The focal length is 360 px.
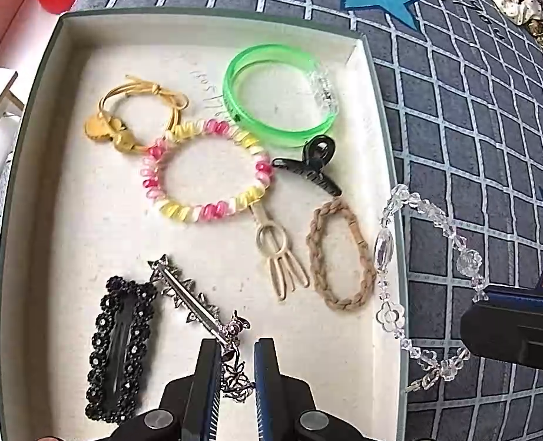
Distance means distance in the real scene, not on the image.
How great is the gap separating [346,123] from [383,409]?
18.8 cm

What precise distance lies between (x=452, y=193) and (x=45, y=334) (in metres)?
0.293

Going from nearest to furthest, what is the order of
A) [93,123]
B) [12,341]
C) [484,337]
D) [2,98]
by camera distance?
[484,337]
[12,341]
[93,123]
[2,98]

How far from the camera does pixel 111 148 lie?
203 millimetres

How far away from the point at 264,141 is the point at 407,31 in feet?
0.672

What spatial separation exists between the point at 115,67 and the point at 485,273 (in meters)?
0.310

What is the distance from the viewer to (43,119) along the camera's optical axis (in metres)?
0.184

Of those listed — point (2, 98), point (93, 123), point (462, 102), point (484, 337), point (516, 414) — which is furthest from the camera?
point (2, 98)

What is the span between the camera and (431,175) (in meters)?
0.255

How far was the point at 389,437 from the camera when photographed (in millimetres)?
173

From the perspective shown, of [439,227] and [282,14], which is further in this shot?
[282,14]

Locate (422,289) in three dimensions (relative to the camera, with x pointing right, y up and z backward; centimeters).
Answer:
(10.4, -4.5, -22.9)

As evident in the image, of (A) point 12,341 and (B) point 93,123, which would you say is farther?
(B) point 93,123

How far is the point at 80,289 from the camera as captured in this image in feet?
0.584

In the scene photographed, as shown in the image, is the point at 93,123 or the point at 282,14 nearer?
the point at 93,123

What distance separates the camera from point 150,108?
0.706 feet

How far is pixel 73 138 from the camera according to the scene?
200mm

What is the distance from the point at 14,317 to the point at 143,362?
0.249ft

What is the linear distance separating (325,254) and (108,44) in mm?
210

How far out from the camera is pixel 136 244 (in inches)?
7.54

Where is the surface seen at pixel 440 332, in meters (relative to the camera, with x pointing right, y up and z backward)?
(0.119, -0.075, -0.224)

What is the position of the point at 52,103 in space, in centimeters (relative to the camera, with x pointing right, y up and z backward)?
(-13.7, 7.8, -19.3)

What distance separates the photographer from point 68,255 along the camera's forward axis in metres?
0.181
